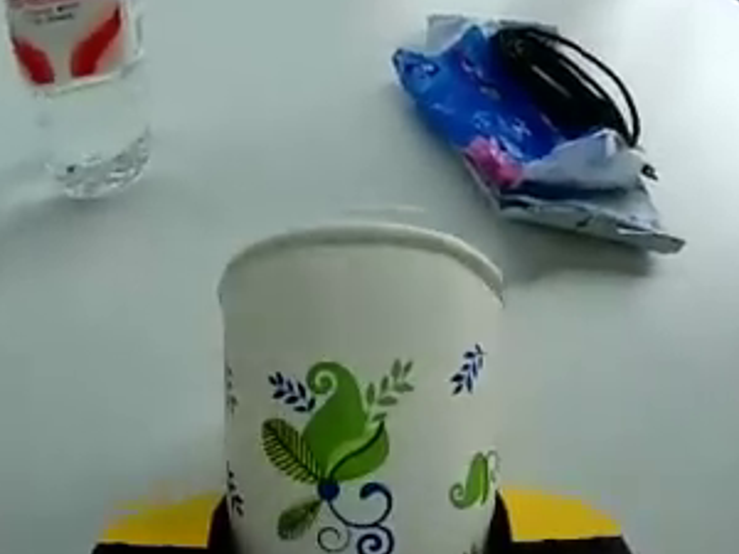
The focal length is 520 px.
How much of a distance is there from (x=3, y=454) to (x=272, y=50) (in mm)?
280

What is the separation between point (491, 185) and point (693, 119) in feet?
0.925

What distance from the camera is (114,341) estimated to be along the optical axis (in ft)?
0.568

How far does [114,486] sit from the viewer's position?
142 mm

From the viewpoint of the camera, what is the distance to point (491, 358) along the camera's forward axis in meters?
0.101

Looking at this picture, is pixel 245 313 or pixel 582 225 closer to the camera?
pixel 245 313

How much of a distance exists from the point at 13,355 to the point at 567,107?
28.2 centimetres

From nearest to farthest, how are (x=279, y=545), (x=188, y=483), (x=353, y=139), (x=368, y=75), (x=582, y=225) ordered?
(x=279, y=545) < (x=188, y=483) < (x=582, y=225) < (x=353, y=139) < (x=368, y=75)

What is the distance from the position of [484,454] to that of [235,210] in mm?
164

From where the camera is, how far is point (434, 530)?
0.083m

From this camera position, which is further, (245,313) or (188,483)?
(188,483)

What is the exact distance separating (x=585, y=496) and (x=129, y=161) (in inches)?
9.04

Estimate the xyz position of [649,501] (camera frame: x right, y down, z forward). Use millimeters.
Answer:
(107, 86, 165)

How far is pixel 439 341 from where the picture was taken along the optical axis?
0.091 m

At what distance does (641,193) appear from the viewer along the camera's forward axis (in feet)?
0.876

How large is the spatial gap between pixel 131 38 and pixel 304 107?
122 millimetres

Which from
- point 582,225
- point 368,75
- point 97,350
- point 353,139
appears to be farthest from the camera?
point 368,75

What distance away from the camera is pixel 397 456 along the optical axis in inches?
3.28

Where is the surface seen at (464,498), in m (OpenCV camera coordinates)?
(0.017, 0.040, 0.087)

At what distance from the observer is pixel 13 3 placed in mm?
128

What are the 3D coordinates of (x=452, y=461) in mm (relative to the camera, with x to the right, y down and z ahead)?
(15, 32, 87)

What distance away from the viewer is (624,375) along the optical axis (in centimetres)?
20.0

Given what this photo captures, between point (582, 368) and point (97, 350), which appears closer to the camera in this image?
point (97, 350)
